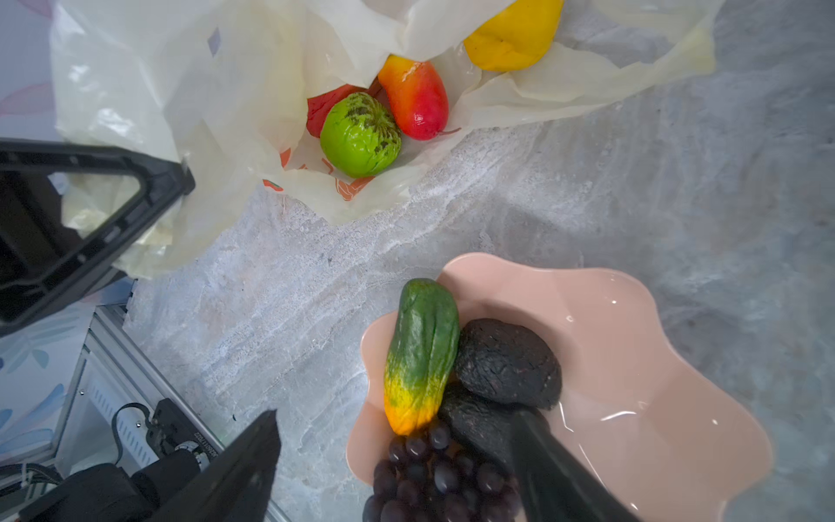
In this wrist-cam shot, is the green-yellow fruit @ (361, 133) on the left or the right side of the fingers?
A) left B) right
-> A) left
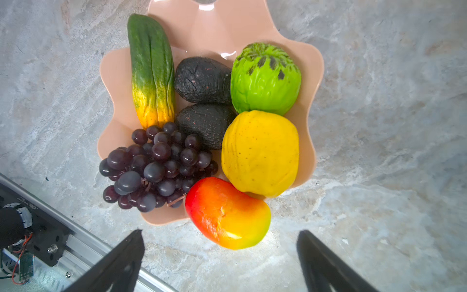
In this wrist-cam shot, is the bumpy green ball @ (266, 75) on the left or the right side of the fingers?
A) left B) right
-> B) right
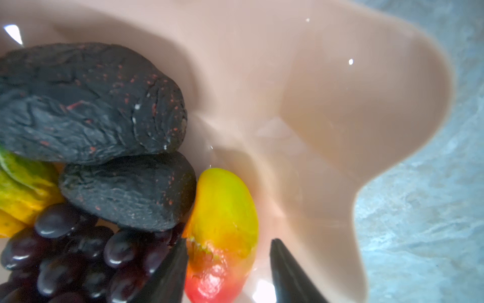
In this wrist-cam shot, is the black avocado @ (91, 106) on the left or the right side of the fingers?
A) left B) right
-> A) left
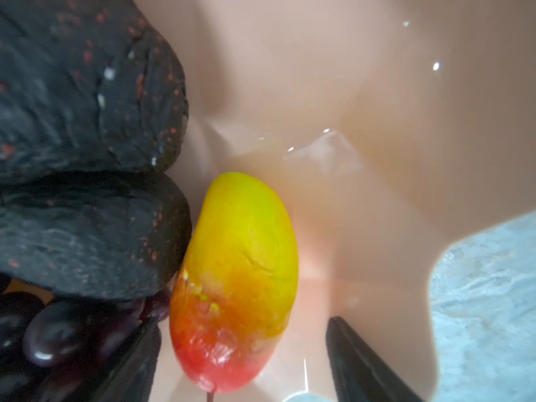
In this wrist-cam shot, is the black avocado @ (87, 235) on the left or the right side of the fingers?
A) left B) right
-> A) left
